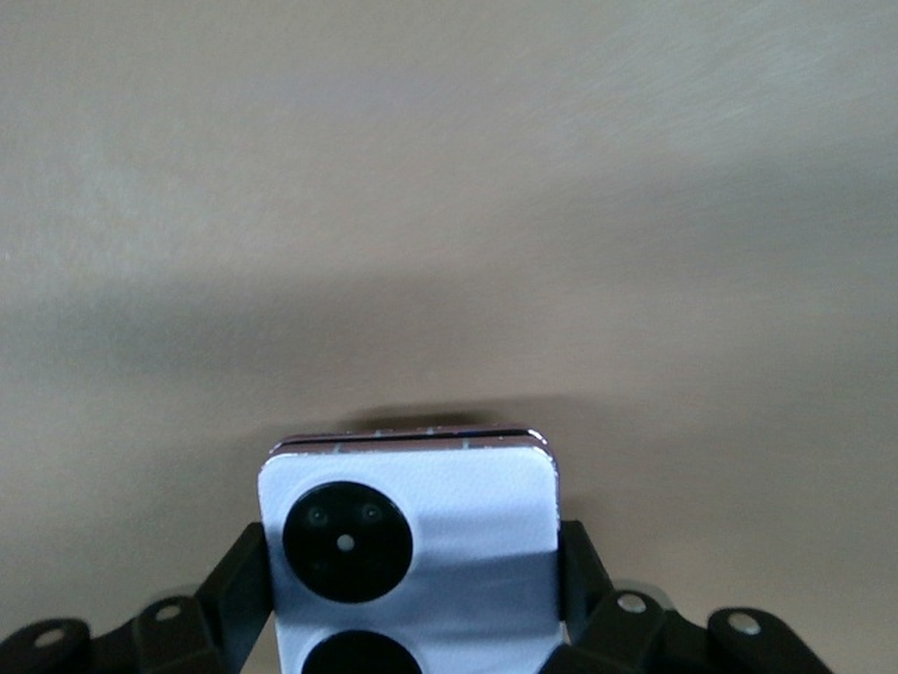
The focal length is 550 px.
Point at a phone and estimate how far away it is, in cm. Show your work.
Position in the image: (413, 539)
Edges: (270, 555), (556, 548)
Apparent size = √((556 − 270)² + (555 − 548)²) = 286 px
Actual size ≈ 7.1 cm
Depth = focal length × actual size ÷ apparent size = 550 × 7.1 ÷ 286 = 13.7 cm
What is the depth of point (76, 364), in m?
0.17
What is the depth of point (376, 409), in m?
0.17
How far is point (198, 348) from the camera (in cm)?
16.3
